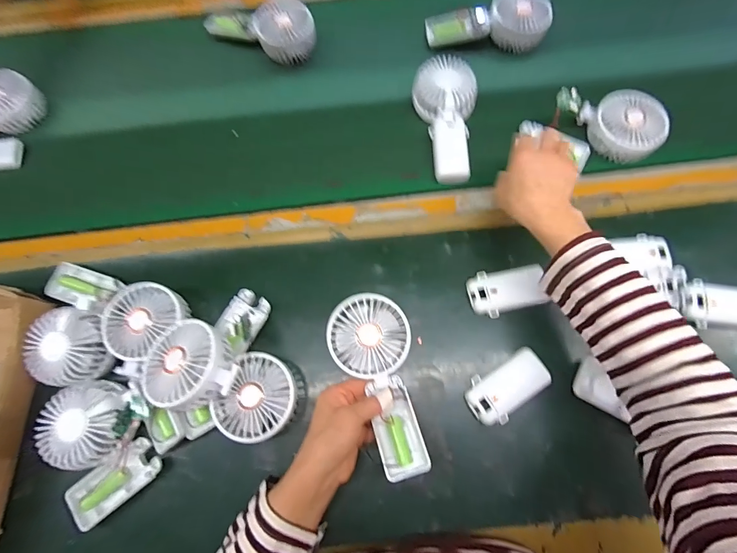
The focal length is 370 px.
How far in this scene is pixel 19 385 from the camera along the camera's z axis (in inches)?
16.15

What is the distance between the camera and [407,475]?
35.5 cm

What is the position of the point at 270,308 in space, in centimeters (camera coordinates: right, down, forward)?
(-11.8, 3.9, 44.1)

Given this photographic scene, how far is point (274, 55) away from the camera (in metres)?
0.586

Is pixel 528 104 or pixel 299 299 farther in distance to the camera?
pixel 528 104

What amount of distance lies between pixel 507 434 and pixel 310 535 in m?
0.225

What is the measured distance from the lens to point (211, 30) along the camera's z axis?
614 millimetres

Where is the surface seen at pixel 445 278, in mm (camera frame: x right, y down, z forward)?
(95, 2, 454)

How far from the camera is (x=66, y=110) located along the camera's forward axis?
60.3cm

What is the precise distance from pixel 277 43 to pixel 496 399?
0.598 meters

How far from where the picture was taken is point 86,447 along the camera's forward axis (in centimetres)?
37.7

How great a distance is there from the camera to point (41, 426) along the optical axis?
381 millimetres

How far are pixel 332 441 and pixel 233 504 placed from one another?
15.7 centimetres

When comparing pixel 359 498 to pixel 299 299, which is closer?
pixel 359 498

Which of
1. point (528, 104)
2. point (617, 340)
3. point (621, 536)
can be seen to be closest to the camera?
point (617, 340)

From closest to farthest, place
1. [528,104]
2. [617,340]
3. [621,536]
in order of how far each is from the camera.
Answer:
[617,340]
[621,536]
[528,104]

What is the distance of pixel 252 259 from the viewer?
1.536ft

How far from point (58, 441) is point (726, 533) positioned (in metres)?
0.556

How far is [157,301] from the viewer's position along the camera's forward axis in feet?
1.369

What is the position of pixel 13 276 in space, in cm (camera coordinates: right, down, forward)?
(-42.7, 0.0, 44.1)

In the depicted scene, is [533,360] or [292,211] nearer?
[533,360]

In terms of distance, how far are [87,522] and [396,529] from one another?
0.321 m

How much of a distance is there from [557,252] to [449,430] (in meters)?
0.220
